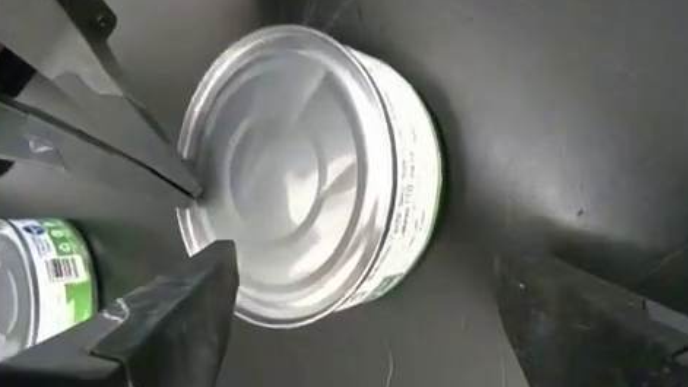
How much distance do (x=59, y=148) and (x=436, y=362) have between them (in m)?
0.13

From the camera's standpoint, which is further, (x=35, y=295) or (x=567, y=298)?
(x=35, y=295)

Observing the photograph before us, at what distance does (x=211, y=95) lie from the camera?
0.16 m

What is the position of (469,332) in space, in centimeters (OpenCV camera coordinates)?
(3.6, 4.0, 14.0)

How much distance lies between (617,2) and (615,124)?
0.102ft

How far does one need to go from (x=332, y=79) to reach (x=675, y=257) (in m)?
0.10

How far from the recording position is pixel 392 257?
0.437 feet

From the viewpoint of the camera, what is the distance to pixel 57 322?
233 millimetres

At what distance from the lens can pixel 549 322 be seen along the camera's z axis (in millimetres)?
85

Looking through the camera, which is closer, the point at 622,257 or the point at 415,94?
the point at 622,257

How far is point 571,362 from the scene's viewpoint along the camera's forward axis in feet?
0.26

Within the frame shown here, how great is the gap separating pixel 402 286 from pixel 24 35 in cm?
13.7

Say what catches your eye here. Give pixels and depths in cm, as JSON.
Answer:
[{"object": "green-labelled light tuna can", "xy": [304, 173], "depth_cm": 13.7}]

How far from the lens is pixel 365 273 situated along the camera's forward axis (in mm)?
126

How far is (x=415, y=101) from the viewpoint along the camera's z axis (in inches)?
5.45

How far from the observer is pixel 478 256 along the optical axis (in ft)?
0.46

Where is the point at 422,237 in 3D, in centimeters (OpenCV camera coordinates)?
(2.3, 1.3, 14.1)
